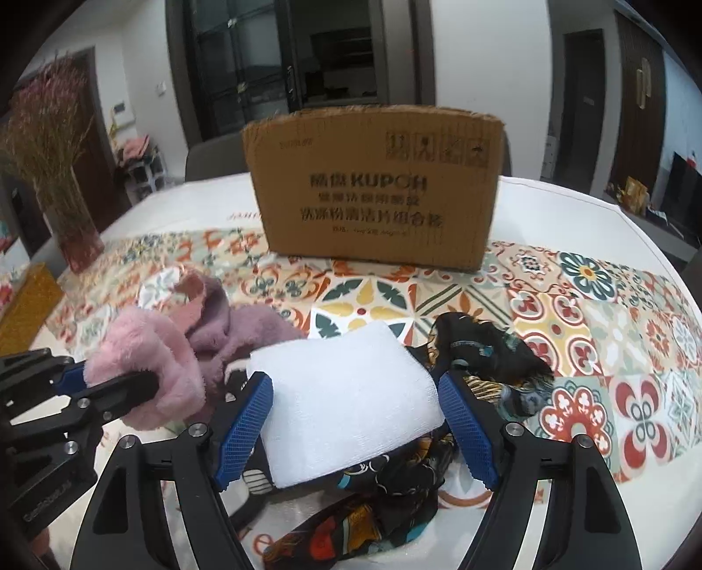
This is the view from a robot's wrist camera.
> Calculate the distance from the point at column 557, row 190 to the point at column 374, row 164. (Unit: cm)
Roughly 50.7 cm.
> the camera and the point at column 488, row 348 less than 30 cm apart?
Yes.
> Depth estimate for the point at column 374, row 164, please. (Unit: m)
Approximately 0.201 m.
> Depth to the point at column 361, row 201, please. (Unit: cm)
About 22.9 cm from the camera.
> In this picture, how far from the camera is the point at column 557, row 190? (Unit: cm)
Approximately 43.3 cm.
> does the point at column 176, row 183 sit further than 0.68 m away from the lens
Yes.
